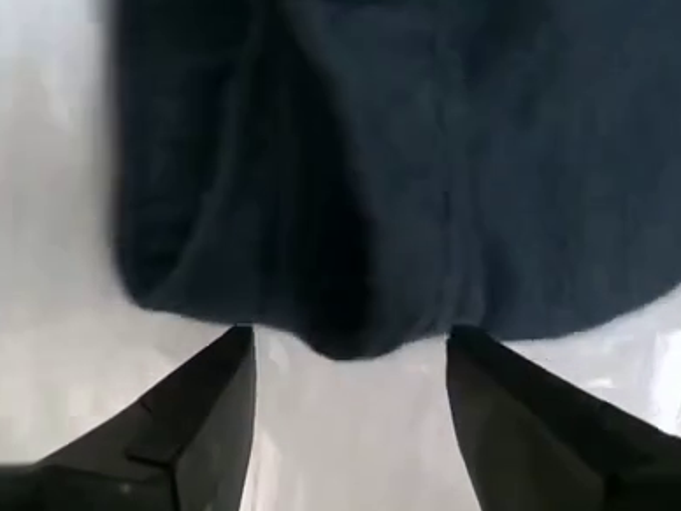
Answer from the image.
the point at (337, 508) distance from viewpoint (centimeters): 18.0
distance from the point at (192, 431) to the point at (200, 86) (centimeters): 9.5
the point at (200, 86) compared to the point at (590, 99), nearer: point at (200, 86)
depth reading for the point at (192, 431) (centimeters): 6.3
